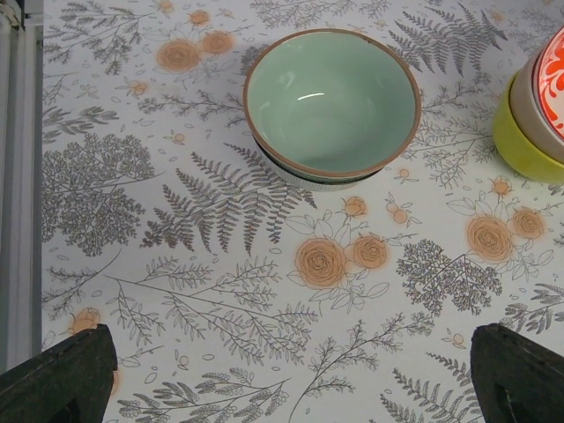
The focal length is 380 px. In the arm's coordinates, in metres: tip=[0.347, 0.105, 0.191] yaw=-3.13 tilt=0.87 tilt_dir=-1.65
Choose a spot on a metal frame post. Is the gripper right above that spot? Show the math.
Metal frame post: at (13, 176)
Spot straight below the gripper: (264, 372)
Gap right in the picture: about -0.231 m
Gap up in the picture: about 0.167 m
Picture right, in the arm's axes = (cos(yaw), sin(yaw)) = (cos(-3.13), sin(-3.13)) = (-1.000, -0.012)
Picture up, in the arm's axes = (-sin(yaw), cos(yaw)) = (0.012, -1.000)
Move = gap right * picture right + gap up * picture up = -0.231 * (-1.000, -0.012) + 0.167 * (0.012, -1.000) = (0.233, -0.164) m
Target = tip + move = (0.347, 0.105) + (0.233, -0.164) = (0.580, -0.059) m
Length of the move = sqrt(0.233^2 + (-0.164)^2) = 0.285 m
Lined up (within 0.02 m)? 0.285 >= 0.02, so no
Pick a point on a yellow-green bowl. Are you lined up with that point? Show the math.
Yellow-green bowl: at (526, 152)
Spot straight below the gripper: (264, 372)
Gap right in the picture: about 0.208 m
Gap up in the picture: about 0.159 m
Picture right, in the arm's axes = (cos(yaw), sin(yaw)) = (cos(-3.13), sin(-3.13)) = (-1.000, -0.012)
Picture up, in the arm's axes = (-sin(yaw), cos(yaw)) = (0.012, -1.000)
Move = gap right * picture right + gap up * picture up = 0.208 * (-1.000, -0.012) + 0.159 * (0.012, -1.000) = (-0.206, -0.161) m
Target = tip + move = (0.347, 0.105) + (-0.206, -0.161) = (0.141, -0.056) m
Length of the move = sqrt((-0.206)^2 + (-0.161)^2) = 0.261 m
Lined up (within 0.02 m)? 0.261 >= 0.02, so no
